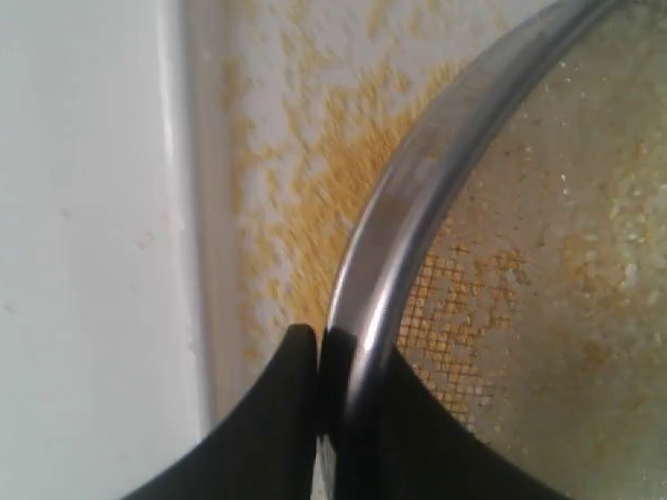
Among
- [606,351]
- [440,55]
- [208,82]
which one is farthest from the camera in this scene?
[440,55]

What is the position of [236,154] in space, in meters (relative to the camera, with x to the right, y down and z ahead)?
(-0.032, -0.032, 0.174)

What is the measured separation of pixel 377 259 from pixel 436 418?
0.083 ft

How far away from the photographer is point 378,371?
8.3 cm

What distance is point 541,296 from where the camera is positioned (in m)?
0.130

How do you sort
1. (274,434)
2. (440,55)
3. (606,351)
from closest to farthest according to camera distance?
(274,434) < (606,351) < (440,55)

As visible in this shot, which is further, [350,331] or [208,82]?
[208,82]

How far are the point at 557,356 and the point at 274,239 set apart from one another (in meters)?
0.096

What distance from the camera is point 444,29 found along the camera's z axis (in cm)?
19.1

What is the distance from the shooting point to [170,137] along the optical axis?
167 millimetres

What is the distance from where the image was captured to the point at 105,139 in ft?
0.531

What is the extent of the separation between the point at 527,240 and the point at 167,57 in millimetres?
119

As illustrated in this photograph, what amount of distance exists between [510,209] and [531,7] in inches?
4.76

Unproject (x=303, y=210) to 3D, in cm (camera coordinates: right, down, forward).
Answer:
(-1.1, -1.4, 18.5)

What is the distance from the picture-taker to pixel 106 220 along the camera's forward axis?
16.6 cm

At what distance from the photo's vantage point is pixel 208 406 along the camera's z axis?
186mm

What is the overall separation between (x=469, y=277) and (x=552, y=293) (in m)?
0.021

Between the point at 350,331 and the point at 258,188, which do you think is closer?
the point at 350,331

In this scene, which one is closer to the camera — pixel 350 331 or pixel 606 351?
pixel 350 331

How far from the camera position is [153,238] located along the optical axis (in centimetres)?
17.2

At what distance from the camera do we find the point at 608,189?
12.7cm

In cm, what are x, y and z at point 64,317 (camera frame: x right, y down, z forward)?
(-8.3, 2.1, 16.6)

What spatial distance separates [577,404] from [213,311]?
4.39 inches
